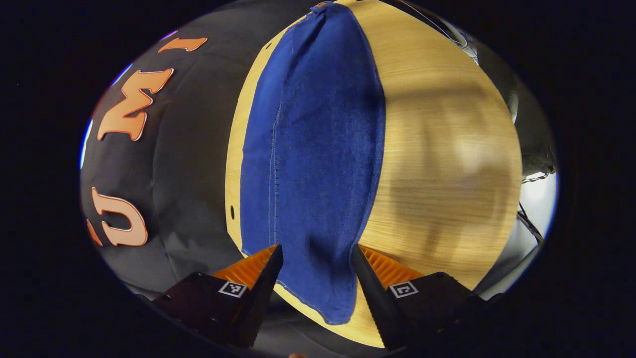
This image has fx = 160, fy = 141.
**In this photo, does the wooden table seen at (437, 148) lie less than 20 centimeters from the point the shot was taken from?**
Yes.

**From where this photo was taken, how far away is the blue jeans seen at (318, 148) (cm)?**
19 centimeters.

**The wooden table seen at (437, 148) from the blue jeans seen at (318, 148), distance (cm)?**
13 centimeters.

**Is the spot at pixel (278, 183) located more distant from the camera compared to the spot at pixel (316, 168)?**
Yes.

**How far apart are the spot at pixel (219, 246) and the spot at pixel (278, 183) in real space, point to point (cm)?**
66 centimeters.

